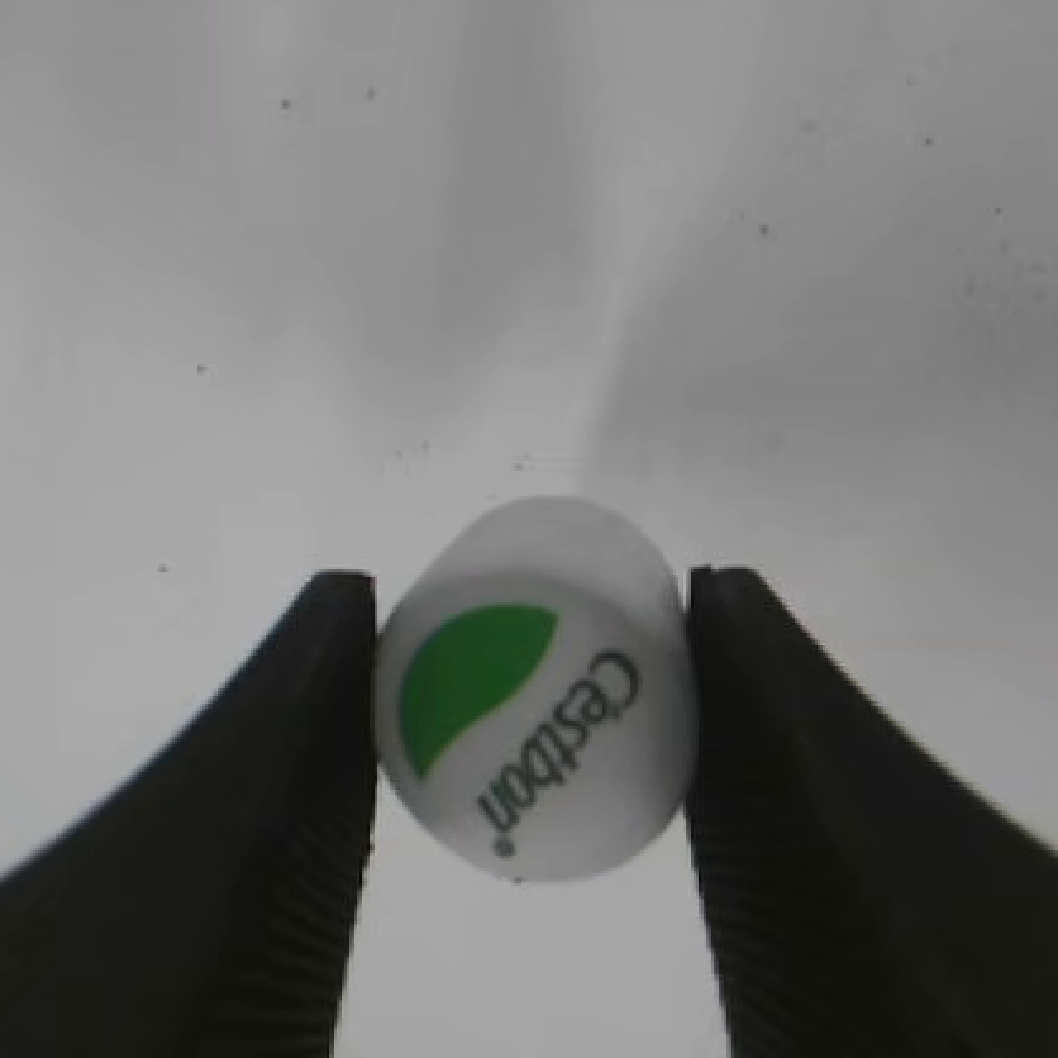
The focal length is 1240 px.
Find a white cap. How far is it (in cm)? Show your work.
Location: (535, 687)
Edge pixels: (536, 499), (536, 882)
Span in the image = 882 - 499 = 383 px
Actual span: about 3.6 cm
Depth = focal length * actual span / span in the image = 1240 * 3.6 / 383 = 11.7 cm
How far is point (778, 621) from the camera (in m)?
0.105
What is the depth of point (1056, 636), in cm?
15.7
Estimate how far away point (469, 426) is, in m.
0.147
